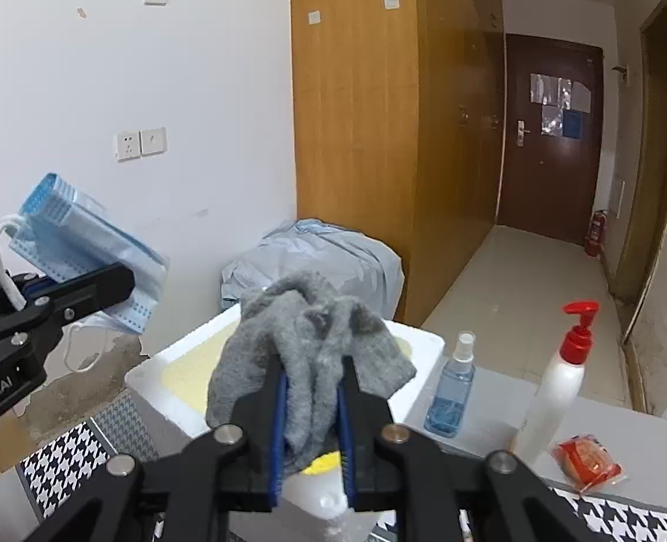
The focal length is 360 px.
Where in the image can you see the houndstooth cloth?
(658, 524)

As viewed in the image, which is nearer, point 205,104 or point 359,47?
point 205,104

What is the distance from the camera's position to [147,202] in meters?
1.025

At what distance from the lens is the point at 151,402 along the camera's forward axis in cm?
19.5

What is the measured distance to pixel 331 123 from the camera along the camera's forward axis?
4.606 ft

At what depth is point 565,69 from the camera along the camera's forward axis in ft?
8.138

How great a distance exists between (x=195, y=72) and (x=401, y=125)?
0.774 metres

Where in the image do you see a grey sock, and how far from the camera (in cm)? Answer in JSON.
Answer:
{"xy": [309, 343], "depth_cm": 11.6}

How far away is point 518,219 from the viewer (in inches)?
132.01

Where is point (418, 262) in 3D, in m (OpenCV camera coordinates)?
(0.381, -0.040, 1.558)

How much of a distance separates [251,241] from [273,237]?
4.39 inches

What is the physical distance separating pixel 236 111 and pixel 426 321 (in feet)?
4.680

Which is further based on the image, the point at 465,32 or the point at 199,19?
the point at 465,32

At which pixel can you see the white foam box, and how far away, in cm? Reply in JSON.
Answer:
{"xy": [417, 343], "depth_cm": 26.1}

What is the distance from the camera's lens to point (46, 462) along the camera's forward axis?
26.9 centimetres

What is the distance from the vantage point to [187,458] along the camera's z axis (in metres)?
0.067

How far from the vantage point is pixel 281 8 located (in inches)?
48.23

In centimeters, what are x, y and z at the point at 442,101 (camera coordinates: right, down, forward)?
(49.3, -74.7, 140.1)

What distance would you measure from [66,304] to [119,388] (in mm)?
1208

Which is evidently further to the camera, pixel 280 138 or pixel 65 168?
pixel 280 138
